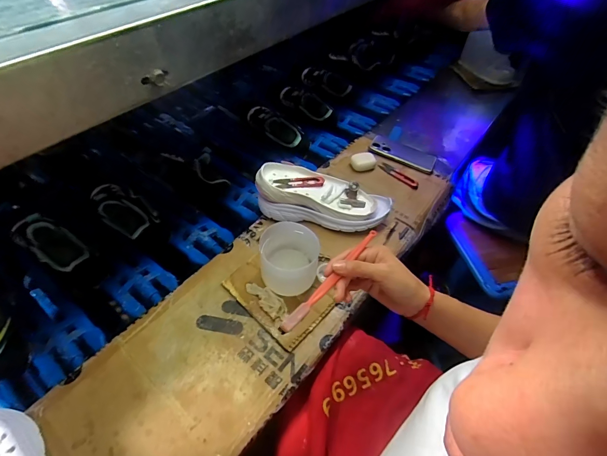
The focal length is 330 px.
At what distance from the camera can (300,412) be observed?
1.666ft

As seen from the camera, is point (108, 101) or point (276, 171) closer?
point (108, 101)

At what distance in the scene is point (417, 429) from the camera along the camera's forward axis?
0.950 ft

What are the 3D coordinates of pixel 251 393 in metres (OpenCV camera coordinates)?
(-0.072, 0.230, 0.465)

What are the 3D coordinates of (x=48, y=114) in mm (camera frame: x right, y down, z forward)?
(-230, -102, 302)

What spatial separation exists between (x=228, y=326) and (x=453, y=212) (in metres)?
0.788

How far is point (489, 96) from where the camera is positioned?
98.2 centimetres

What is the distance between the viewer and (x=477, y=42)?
3.239 feet

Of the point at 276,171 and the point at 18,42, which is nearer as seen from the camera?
the point at 18,42

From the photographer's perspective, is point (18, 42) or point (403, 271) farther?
point (403, 271)

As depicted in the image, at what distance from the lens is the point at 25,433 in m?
0.405

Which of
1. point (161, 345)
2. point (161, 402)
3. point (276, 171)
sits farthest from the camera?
point (276, 171)

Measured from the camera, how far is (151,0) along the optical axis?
13.75 inches

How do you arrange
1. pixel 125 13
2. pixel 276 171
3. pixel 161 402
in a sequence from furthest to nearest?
pixel 276 171
pixel 161 402
pixel 125 13

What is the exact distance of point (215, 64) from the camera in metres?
0.415

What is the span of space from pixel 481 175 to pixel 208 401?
0.903m

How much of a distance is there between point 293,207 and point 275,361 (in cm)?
26.9

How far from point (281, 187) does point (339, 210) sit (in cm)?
11.4

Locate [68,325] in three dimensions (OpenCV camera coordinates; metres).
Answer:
(-0.391, 0.163, 0.556)

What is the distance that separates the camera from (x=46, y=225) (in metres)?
0.552

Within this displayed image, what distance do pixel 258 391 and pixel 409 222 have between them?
0.429 metres

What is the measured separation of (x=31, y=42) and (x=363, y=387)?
578mm

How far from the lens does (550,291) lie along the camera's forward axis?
0.082 meters
